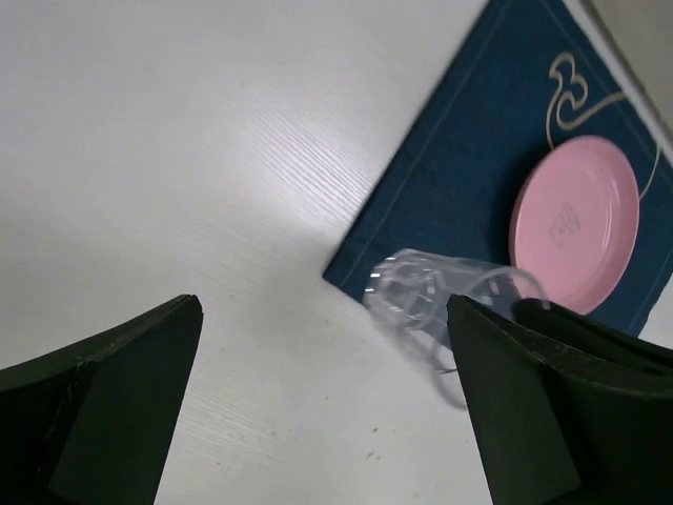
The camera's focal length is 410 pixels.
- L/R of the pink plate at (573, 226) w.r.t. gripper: right
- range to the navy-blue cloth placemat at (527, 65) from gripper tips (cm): 38.8
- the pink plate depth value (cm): 47.2
